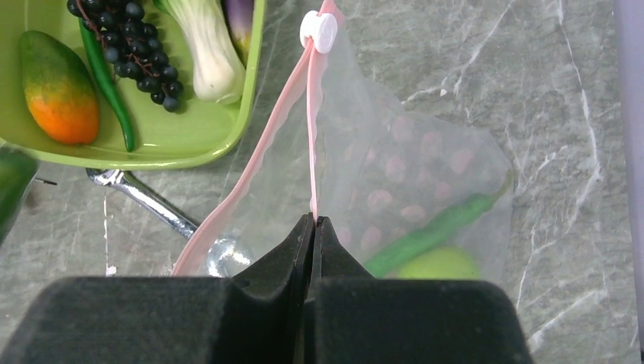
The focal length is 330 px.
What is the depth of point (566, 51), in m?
0.369
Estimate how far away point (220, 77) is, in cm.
32.6
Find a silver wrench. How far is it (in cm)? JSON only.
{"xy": [115, 178], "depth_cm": 38.4}
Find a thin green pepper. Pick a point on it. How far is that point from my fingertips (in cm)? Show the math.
Where the fingertips would meet: at (315, 221), depth ≈ 14.9 cm
Thin green pepper: at (459, 215), depth ≈ 36.7 cm
Ahead = object depth - fingertip depth = 36.7 - 14.9 = 21.8 cm
Right of the fingertips ≈ 15.3 cm
Down from the fingertips ≈ 2.1 cm
Straight-line distance = sqrt(ahead^2 + right^2 + down^2) = sqrt(21.8^2 + 15.3^2 + 2.1^2) = 26.7 cm
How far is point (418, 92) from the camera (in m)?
0.375
